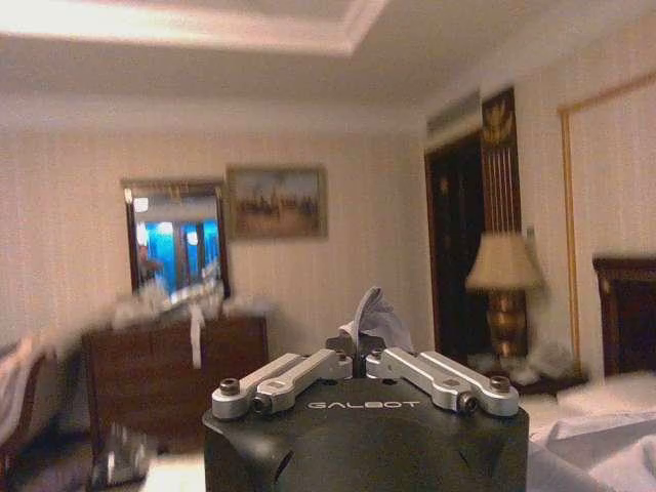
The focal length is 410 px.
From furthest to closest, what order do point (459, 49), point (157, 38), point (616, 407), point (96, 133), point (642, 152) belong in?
1. point (96, 133)
2. point (459, 49)
3. point (157, 38)
4. point (642, 152)
5. point (616, 407)

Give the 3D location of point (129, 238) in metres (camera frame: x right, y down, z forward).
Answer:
(-1.504, -0.092, 3.022)

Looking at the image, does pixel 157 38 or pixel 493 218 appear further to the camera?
pixel 493 218

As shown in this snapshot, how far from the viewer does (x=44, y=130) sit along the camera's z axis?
2.92 meters

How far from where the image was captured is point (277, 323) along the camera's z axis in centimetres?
338.4

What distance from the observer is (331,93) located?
320.8 centimetres

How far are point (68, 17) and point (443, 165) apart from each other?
2.86 metres

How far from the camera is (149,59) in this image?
2442 mm

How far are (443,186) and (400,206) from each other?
16.75 inches

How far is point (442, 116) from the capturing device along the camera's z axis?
339.9 cm

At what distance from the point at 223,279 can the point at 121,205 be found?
950 millimetres

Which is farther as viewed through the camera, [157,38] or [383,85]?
[383,85]

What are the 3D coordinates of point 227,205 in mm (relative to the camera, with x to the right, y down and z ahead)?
(-832, -364, 3269)

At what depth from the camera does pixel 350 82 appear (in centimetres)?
301.7

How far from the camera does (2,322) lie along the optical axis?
111.81 inches

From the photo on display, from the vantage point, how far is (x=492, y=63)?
2.72 m

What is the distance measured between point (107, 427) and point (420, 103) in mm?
3465

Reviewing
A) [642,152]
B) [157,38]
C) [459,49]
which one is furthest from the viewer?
[459,49]

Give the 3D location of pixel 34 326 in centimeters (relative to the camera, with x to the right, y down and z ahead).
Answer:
(-213.7, 55.0, 289.4)

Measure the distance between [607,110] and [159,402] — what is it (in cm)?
309.0

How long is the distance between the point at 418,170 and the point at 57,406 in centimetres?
334.1

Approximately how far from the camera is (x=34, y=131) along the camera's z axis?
9.525 ft
